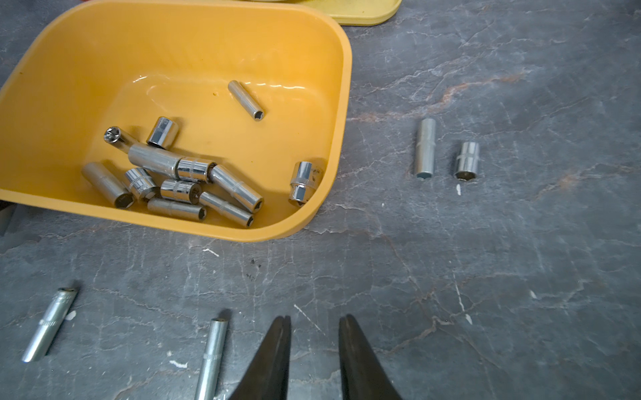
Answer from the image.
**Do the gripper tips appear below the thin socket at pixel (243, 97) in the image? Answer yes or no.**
Yes.

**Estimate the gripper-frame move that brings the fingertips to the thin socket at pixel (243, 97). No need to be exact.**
Left by 7 cm, up by 7 cm and forward by 16 cm.

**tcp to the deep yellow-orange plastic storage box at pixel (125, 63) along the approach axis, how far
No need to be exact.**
Around 19 cm.

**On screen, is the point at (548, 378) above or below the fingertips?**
Below.

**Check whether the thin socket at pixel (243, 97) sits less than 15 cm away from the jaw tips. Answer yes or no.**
No.

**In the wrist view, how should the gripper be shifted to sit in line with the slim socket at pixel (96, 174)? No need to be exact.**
Left by 19 cm and up by 2 cm.

